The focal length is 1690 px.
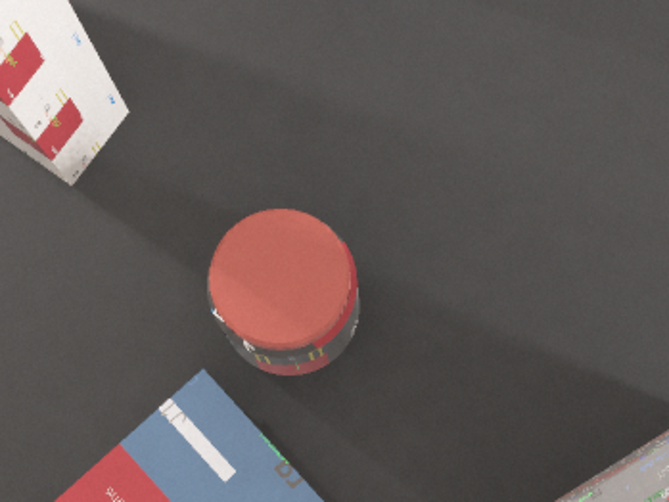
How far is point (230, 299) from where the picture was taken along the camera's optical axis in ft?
2.830

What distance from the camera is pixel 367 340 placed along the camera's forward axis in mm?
958

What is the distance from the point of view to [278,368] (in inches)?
36.32

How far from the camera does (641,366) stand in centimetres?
95.0

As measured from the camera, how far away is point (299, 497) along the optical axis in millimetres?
916

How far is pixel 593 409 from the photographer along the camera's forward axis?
947 millimetres

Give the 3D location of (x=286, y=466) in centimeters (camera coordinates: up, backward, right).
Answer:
(-11.7, -91.9, -2.6)

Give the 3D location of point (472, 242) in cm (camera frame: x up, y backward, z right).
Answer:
(0.5, -96.7, 7.9)

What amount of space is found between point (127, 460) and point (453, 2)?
1.068 feet

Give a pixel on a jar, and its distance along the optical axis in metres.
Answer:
[284,292], 0.863 metres

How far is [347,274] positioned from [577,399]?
0.171 m

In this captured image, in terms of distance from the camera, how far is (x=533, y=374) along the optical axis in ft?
3.122

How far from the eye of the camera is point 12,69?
2.604 feet
